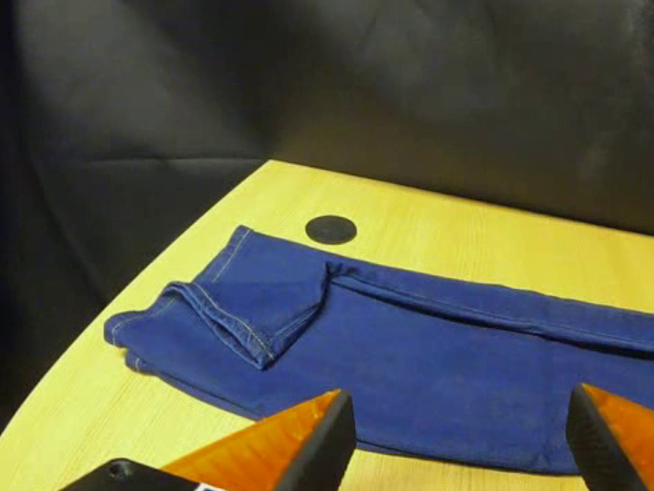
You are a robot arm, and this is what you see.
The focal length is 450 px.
**How far back from the lens is the spot at x=585, y=233?**
roughly 49.9 centimetres

**Tell me: the spot at x=162, y=340 or the spot at x=232, y=107, which is nearer the camera?**
the spot at x=162, y=340

**Find the depth of the spot at x=318, y=80.**
roughly 50.5 centimetres

**90 centimetres: is the spot at x=279, y=280 farther than that from the camera?**
no

**Which is closer to the camera if you compare the spot at x=512, y=188 and the spot at x=397, y=379?**
the spot at x=397, y=379

**How far is the spot at x=585, y=233 from the spot at x=397, y=379?**
roughly 35.7 centimetres

**distance from the spot at x=318, y=80 to the spot at x=512, y=188?**
roughly 28.6 centimetres

